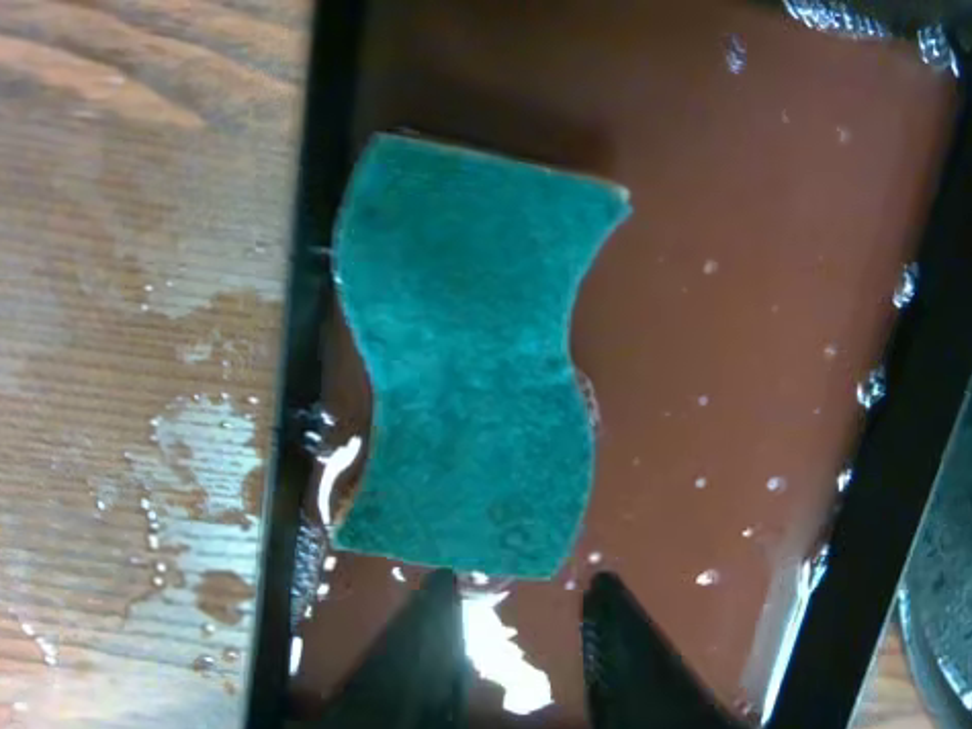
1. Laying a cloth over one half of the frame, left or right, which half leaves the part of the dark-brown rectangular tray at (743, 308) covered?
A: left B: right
B: right
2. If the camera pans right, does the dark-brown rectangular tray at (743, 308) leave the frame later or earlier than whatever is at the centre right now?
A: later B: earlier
A: later
